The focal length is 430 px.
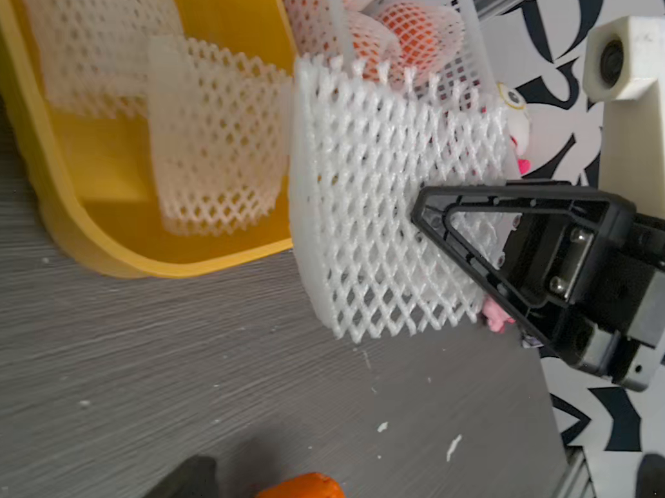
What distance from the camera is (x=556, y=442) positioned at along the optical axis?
0.630m

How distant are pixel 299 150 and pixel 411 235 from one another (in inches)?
2.12

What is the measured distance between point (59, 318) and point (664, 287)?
0.278 metres

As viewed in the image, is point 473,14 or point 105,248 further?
point 473,14

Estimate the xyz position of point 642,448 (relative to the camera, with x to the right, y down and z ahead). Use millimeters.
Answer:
(481, 292, 598)

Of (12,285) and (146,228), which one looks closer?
(12,285)

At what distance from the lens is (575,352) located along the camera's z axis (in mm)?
154

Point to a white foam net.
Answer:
(377, 201)

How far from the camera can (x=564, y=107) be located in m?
0.631

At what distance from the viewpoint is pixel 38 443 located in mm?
233

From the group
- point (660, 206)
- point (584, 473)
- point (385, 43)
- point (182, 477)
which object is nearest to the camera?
point (182, 477)

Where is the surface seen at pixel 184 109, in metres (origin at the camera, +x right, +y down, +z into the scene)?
(-0.074, -0.069, 0.244)

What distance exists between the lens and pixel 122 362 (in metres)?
0.264

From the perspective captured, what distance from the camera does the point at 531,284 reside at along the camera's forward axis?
0.172 metres

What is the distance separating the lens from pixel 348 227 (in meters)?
0.167

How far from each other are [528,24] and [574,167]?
236mm

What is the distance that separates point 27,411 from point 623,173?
0.292m

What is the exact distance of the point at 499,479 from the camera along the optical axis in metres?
0.497
